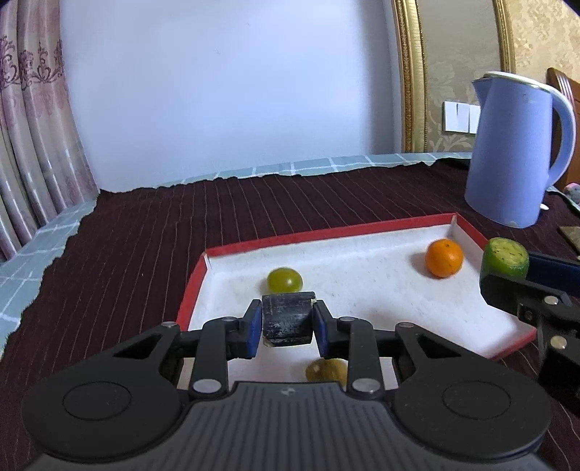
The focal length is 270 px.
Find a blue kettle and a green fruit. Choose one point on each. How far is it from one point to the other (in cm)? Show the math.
Blue kettle: pixel (510, 175), depth ≈ 29.0 cm
Green fruit: pixel (282, 280), depth ≈ 24.9 cm
Difference across the image ≈ 35.6 cm
Depth difference = 29.0 - 24.9 = 4.1 cm
Distance = √(difference across the image² + depth difference²) = √(35.6² + 4.1²) = 35.8 cm
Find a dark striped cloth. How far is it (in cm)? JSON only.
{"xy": [117, 280], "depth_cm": 31.8}
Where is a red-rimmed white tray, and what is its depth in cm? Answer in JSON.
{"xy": [369, 272], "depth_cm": 28.1}
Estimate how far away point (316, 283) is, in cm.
27.9
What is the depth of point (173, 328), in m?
0.090
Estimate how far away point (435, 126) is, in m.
0.653
